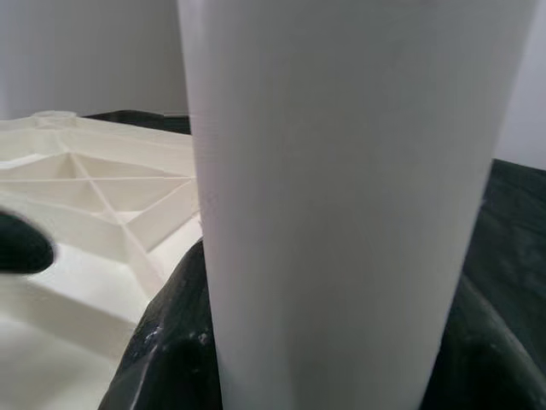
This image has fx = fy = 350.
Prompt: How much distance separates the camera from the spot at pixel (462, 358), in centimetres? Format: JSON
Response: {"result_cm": 5.7}

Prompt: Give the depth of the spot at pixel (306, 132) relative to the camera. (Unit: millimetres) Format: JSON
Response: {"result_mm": 47}

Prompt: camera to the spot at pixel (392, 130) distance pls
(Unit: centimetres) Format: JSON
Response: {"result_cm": 4.6}

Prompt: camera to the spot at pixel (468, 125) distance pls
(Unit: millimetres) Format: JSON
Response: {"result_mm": 49}

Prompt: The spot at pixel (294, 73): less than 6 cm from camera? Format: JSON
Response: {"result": true}

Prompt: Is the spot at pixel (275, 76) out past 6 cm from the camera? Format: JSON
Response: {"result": false}

